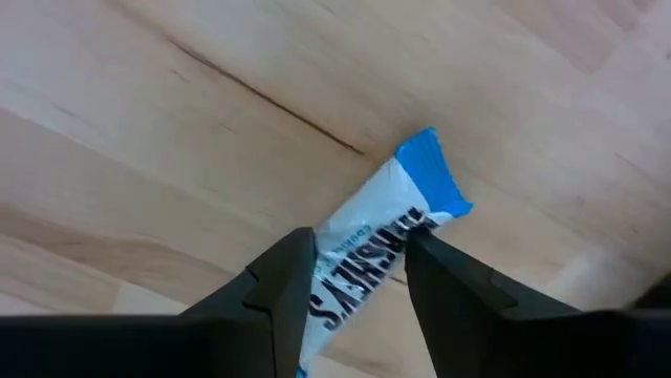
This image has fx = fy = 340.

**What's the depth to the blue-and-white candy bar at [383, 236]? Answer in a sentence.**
The photo places the blue-and-white candy bar at [383, 236] at a depth of 0.10 metres.

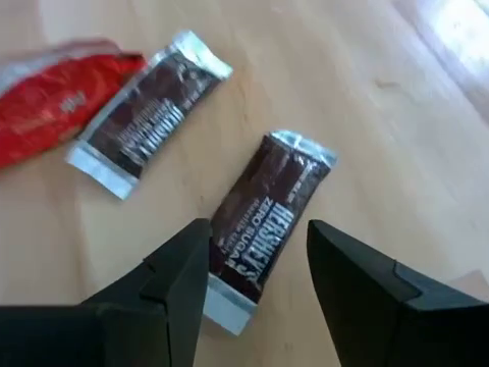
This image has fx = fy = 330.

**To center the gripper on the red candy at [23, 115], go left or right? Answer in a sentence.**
In the photo, the red candy at [23, 115] is found to the left of the gripper.

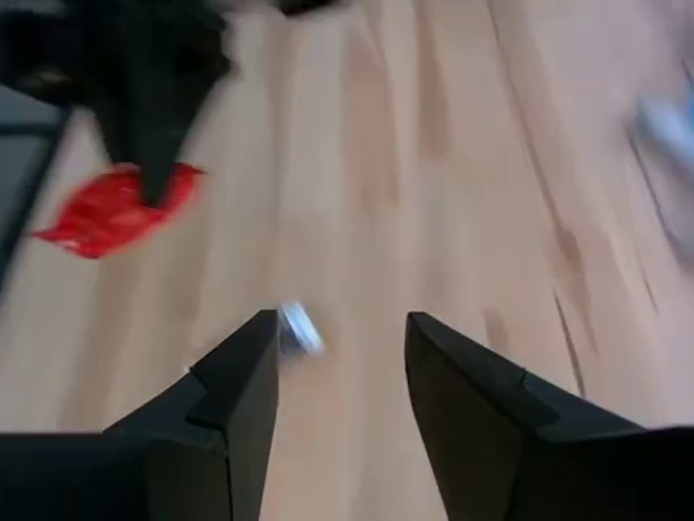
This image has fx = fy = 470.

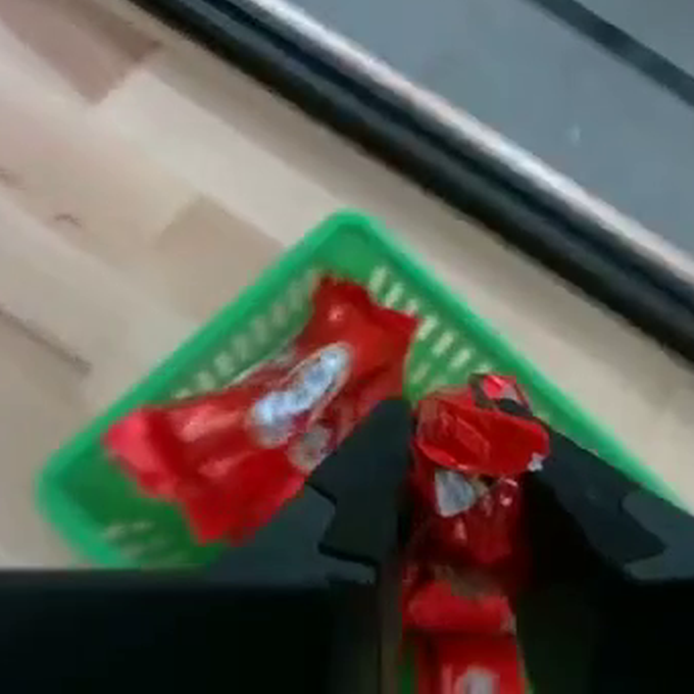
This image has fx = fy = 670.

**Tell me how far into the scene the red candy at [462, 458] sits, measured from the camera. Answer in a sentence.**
Seen from the camera, the red candy at [462, 458] lies at a depth of 0.08 metres.

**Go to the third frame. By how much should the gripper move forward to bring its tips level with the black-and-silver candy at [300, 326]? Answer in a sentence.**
The fingertips would come level with the black-and-silver candy at [300, 326] after a forward move of 0.15 metres.

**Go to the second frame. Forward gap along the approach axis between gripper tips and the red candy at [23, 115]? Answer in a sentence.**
Measured along the approach axis, the fingertips are short of the red candy at [23, 115] by 0.03 metres.

